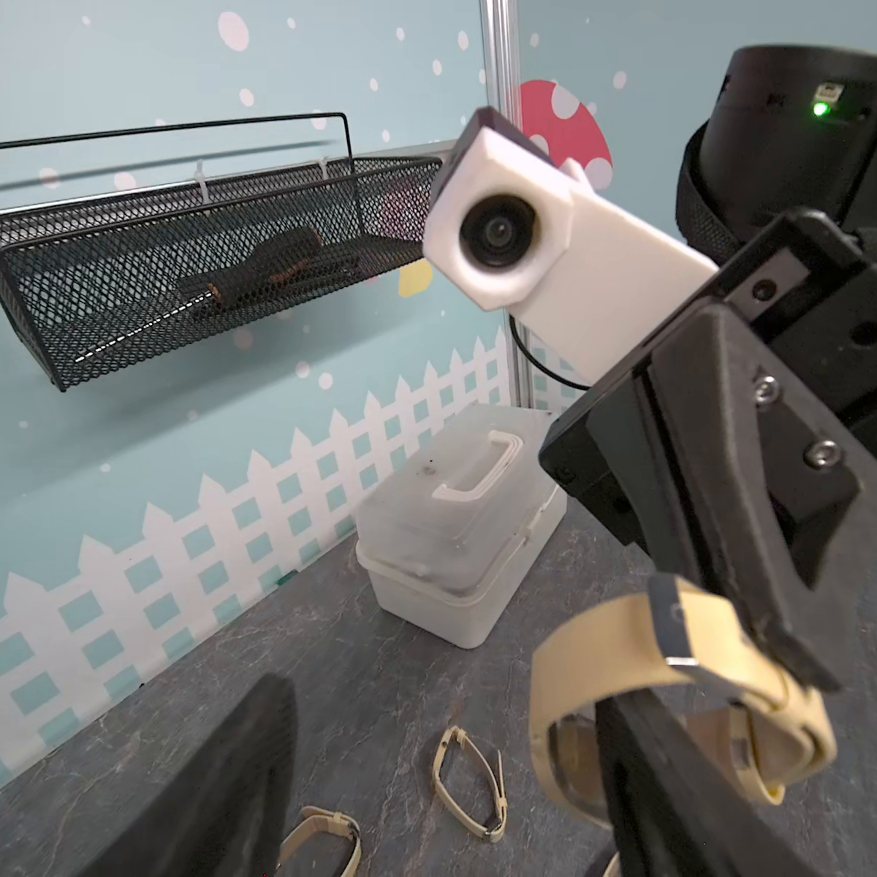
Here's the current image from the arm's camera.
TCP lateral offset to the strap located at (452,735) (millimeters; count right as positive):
13
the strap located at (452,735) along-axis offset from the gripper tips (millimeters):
199
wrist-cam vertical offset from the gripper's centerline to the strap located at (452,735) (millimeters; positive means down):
323
